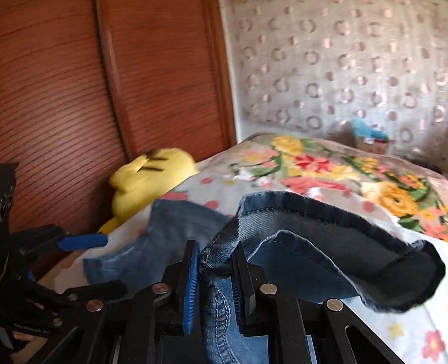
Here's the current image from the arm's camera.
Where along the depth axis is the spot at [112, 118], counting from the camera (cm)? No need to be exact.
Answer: 83 cm
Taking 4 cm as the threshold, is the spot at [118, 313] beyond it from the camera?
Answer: yes
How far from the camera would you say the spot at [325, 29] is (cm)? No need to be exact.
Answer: 144 cm
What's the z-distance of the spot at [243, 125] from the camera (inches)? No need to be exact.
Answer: 99 in
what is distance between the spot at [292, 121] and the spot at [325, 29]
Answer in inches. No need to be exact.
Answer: 40 in
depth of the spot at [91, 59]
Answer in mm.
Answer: 664 mm
